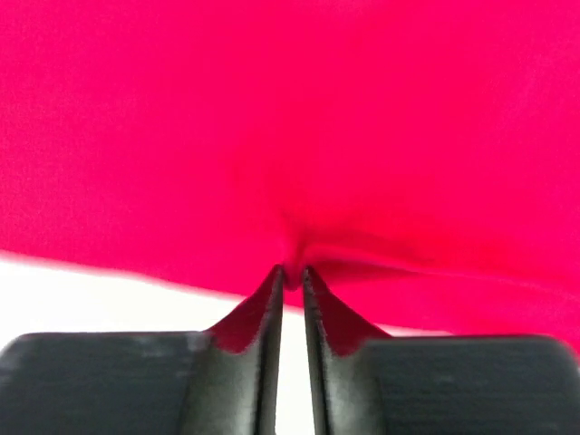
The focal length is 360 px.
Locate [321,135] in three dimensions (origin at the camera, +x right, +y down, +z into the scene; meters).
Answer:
(0.010, -0.037, 0.150)

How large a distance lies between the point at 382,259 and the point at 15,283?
0.744 ft

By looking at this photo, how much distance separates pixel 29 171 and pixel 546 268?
257 mm

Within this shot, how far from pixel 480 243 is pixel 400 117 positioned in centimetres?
7.1

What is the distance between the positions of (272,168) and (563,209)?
12.7 cm

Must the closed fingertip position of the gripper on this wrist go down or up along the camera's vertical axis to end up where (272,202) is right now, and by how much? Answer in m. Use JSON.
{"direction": "up", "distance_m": 0.027}

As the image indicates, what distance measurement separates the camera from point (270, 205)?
6.41 inches

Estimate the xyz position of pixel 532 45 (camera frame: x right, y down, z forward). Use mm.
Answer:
(84, -63, 126)

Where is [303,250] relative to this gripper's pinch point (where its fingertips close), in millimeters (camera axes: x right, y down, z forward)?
(4, -5, 20)

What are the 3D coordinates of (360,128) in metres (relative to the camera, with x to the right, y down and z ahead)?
(0.026, -0.039, 0.146)

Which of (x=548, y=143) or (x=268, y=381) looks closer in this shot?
(x=268, y=381)

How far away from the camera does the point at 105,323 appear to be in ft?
0.761

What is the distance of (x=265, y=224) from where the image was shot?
0.167 m

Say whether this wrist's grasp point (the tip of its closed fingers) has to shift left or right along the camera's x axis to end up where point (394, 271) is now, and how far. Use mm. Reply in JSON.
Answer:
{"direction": "right", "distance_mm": 49}

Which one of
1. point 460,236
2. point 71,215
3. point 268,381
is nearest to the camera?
point 268,381

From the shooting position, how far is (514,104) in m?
0.136

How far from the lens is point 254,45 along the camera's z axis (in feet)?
0.461

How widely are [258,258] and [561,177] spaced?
0.452ft

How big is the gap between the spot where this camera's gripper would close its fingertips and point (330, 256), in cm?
2.7

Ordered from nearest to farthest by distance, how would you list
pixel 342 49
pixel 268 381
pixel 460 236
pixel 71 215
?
pixel 268 381 → pixel 342 49 → pixel 460 236 → pixel 71 215

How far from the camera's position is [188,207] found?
6.70 inches

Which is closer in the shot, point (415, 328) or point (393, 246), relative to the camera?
point (393, 246)

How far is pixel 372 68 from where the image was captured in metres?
0.137

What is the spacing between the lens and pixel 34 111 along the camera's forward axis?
0.162 meters

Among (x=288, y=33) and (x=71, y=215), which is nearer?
(x=288, y=33)

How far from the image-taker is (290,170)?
0.510 ft

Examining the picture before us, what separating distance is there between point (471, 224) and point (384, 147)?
5.4 centimetres
